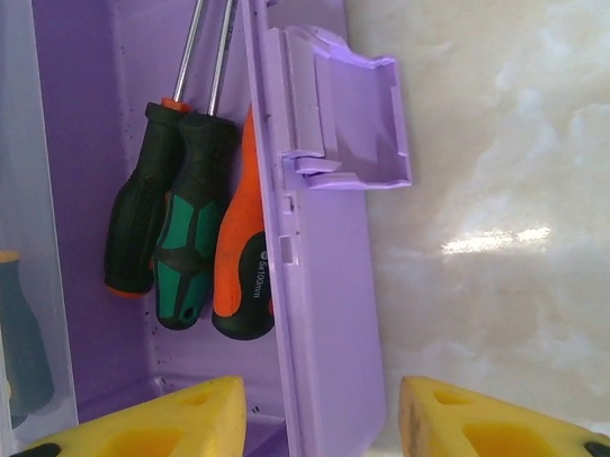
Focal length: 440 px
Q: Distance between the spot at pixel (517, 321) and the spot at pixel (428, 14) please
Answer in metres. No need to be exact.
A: 0.12 m.
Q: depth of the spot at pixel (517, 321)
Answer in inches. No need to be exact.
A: 6 in.
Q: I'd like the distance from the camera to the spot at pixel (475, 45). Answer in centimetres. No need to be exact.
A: 15 cm.
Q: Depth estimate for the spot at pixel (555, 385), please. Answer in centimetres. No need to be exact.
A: 15 cm.
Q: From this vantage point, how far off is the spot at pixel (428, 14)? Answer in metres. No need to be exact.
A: 0.16 m.
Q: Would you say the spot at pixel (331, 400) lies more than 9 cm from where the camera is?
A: Yes.
